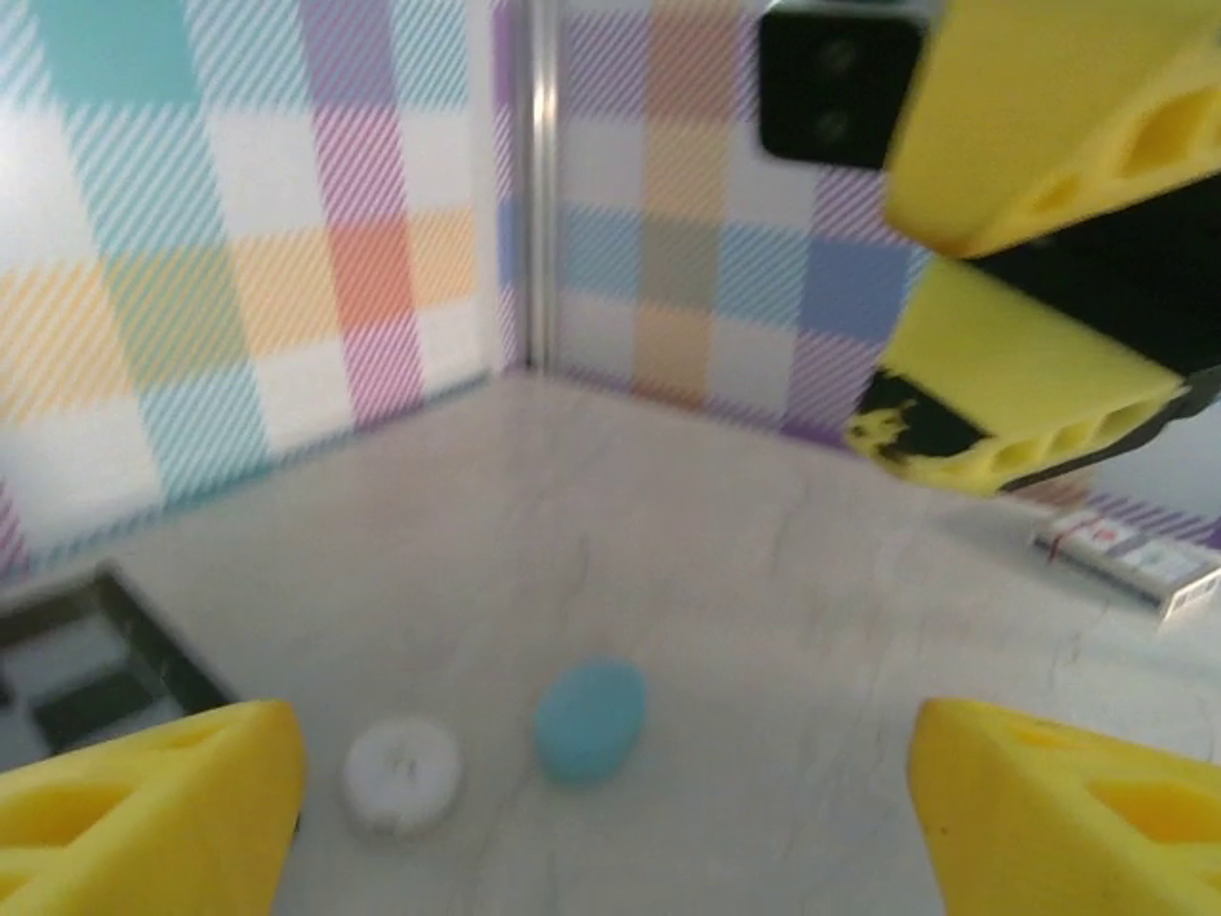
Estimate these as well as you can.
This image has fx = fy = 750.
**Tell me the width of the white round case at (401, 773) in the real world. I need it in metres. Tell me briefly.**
0.047 m or so.

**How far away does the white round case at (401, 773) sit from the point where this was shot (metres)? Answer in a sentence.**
The white round case at (401, 773) sits about 0.296 m away.

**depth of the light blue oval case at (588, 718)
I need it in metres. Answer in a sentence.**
It's about 0.324 m away.

